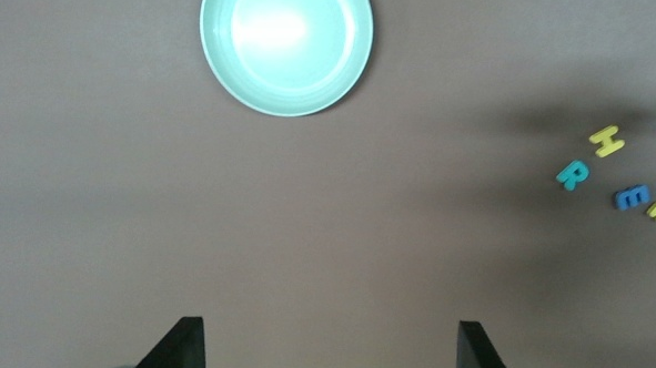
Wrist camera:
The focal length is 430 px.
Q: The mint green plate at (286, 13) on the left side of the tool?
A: yes
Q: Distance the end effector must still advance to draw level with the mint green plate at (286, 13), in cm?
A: Still 36.5 centimetres.
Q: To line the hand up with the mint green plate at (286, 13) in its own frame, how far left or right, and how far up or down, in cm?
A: The gripper should go 7.5 centimetres left and 22.8 centimetres up.
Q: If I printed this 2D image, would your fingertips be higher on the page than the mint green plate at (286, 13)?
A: No.
